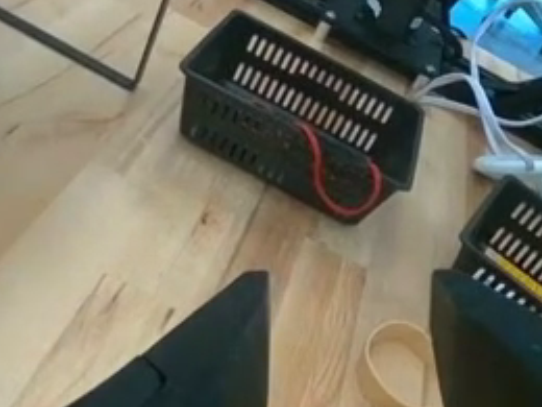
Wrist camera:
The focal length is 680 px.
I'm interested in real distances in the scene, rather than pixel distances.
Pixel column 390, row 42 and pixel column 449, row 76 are 0.065 m apart.
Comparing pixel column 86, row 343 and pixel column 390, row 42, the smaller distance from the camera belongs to pixel column 86, row 343.
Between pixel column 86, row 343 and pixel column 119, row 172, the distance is 0.119 m.
